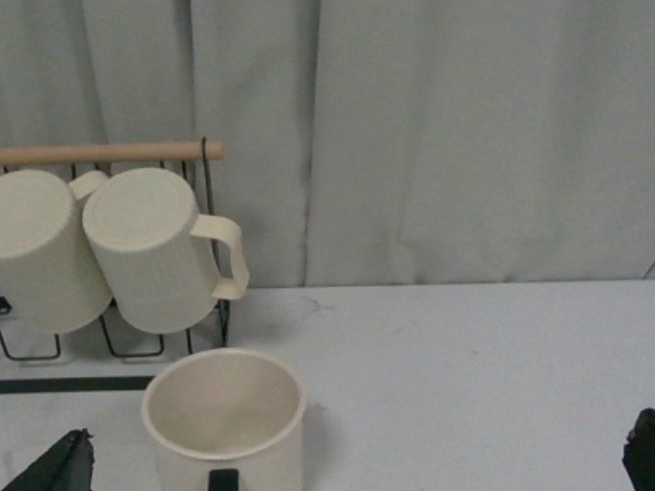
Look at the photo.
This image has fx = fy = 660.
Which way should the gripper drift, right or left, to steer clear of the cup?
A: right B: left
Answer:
A
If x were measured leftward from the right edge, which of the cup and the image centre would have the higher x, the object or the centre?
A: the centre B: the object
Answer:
B
